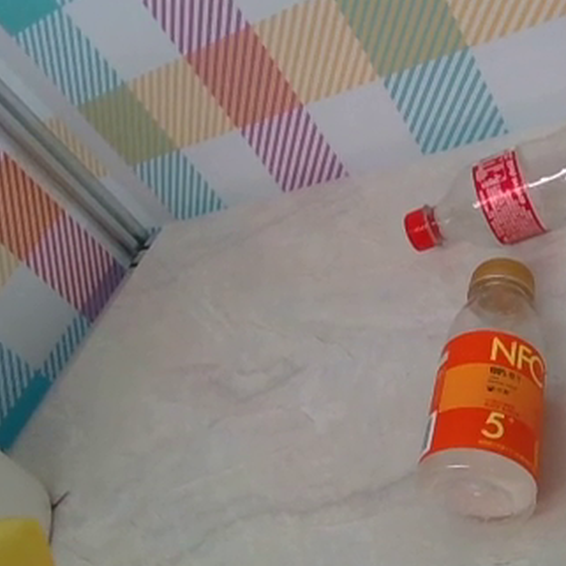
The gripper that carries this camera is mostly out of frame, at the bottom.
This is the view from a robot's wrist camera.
Lateral offset direction of the red cap relative to the TCP: left or right?
right
What's the camera's distance to the red cap? In centimeters, please.
49 cm
